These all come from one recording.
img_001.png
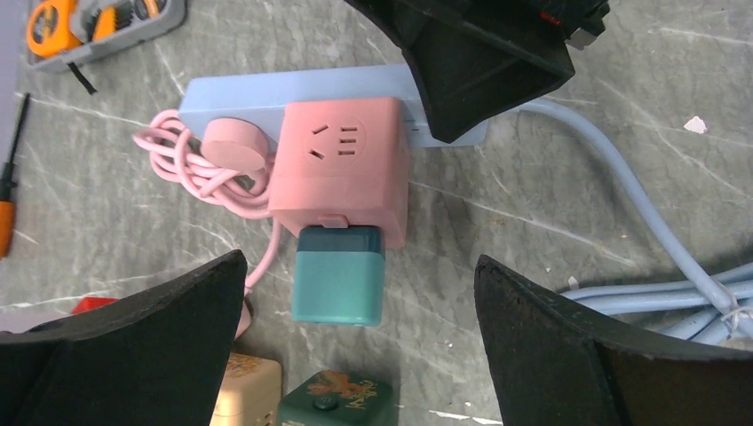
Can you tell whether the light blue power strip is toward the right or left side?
Left.
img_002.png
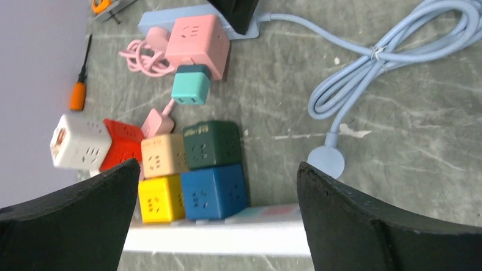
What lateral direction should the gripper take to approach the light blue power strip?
Left.
